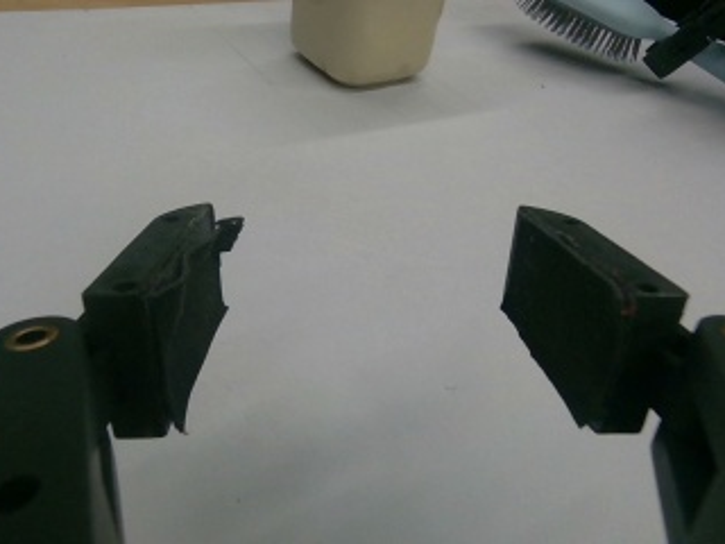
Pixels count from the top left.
Input: How far does the camera sit from the spot at pixel (286, 55) in centimeters? Answer in JSON.
Output: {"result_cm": 35.5}
Input: Is the spot at pixel (243, 85) located more distant from the camera compared to the spot at pixel (594, 270)? Answer in JSON.
Output: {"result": true}
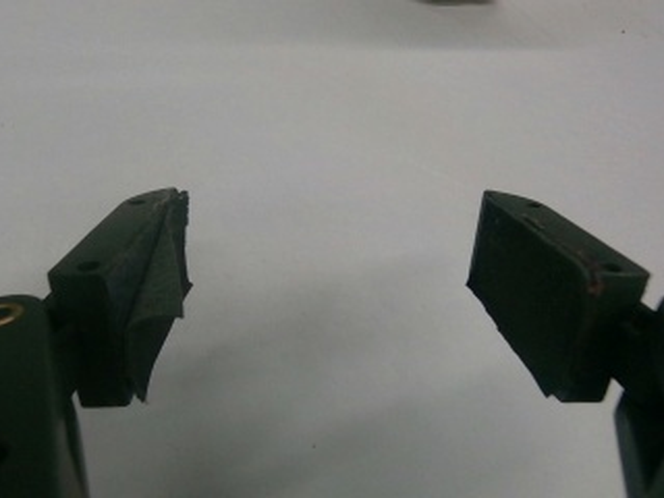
Input: How far does the camera sit from the spot at pixel (314, 241) in centimeters? Answer in JSON.
Output: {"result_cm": 14.4}
Input: Is the spot at pixel (617, 94) located more distant from the camera compared to the spot at pixel (386, 98)? Answer in JSON.
Output: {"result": true}
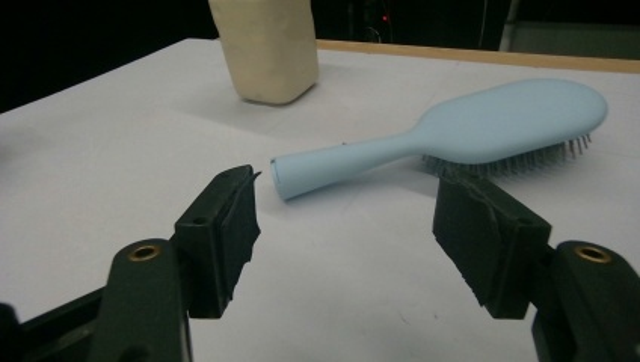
Input: How far does the camera sit from the spot at pixel (547, 80) in centimeters? Answer in JSON.
Output: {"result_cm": 22.4}
Input: Is the spot at pixel (123, 208) located more distant from the camera compared to the spot at pixel (396, 270)? Answer in JSON.
Output: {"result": true}
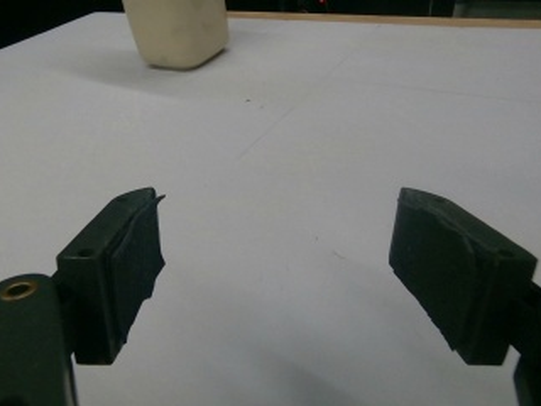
Input: How far does the camera sit from the spot at pixel (293, 349) in centimeters? Answer in JSON.
Output: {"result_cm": 13.9}
Input: Is the spot at pixel (239, 207) located more distant from the camera compared to the spot at pixel (437, 298)? Answer in JSON.
Output: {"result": true}
